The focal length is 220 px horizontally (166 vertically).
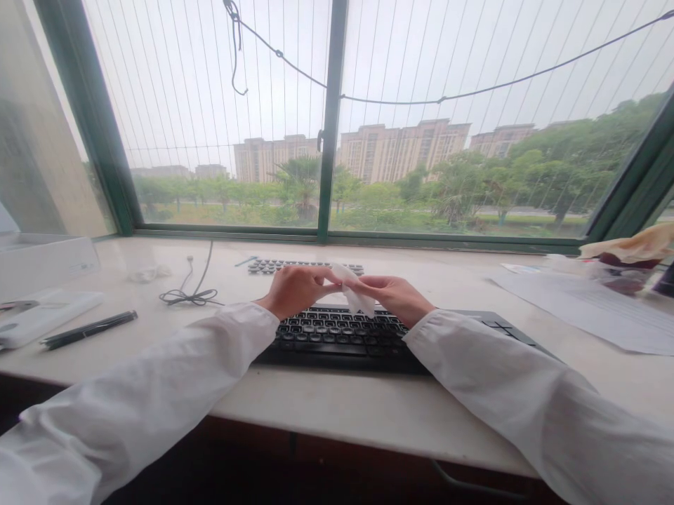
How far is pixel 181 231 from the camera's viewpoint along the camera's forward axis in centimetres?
90.3

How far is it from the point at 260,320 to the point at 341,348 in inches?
4.75

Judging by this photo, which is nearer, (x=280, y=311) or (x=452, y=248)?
(x=280, y=311)

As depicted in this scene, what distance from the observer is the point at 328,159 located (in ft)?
2.44

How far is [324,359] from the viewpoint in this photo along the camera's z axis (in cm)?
27.7

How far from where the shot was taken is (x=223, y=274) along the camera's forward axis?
531 millimetres

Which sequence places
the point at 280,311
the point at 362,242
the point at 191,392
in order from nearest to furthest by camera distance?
the point at 191,392
the point at 280,311
the point at 362,242

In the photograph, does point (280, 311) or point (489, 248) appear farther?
point (489, 248)

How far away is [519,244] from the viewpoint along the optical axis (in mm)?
982

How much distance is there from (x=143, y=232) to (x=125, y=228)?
81 mm

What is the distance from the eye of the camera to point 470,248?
0.96 m

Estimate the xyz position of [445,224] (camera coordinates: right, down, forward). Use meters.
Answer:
(2.944, -1.032, 6.796)

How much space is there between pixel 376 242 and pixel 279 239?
1.320 ft

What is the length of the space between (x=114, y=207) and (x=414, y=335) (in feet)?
4.25

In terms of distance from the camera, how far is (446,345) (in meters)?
0.26

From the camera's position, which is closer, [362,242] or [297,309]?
[297,309]

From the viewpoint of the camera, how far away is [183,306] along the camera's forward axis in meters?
0.37

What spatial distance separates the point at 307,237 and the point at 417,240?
0.43 m

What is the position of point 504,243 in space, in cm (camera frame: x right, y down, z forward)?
(62.8, -4.8, 98.0)

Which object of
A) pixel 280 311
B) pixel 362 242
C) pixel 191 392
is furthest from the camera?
pixel 362 242

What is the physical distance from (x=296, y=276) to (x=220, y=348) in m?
0.14

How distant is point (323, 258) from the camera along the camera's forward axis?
727mm

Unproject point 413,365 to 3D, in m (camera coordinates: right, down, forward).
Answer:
(0.090, 0.182, 0.290)
